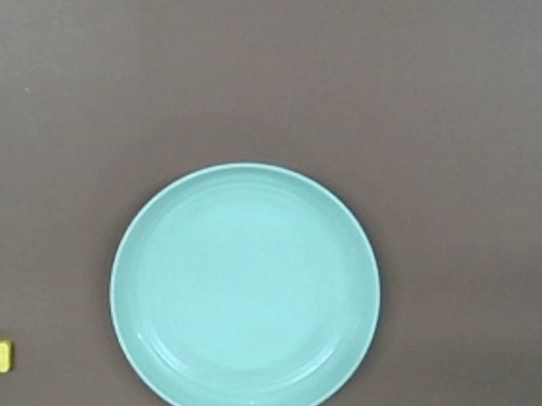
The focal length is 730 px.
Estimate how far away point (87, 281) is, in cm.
56.3
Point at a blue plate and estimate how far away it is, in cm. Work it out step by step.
Location: (245, 290)
Opposite edges: (111, 294), (379, 294)
Span in the image = 379 − 111 = 268 px
Physical span ≈ 19.8 cm
Distance from the camera = focal length × physical span / span in the image = 730 × 19.8 / 268 = 53.9 cm
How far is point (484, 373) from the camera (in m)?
0.57
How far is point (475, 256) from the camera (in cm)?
55.5
